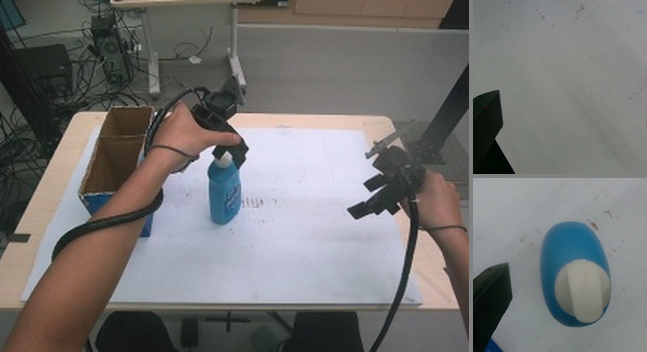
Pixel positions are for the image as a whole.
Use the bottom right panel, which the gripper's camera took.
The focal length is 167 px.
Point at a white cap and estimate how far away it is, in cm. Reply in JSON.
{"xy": [583, 290], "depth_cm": 8.6}
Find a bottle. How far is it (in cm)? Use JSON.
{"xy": [574, 271], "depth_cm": 9.1}
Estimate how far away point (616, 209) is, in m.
0.29
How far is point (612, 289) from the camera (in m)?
0.29
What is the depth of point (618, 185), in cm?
29.0
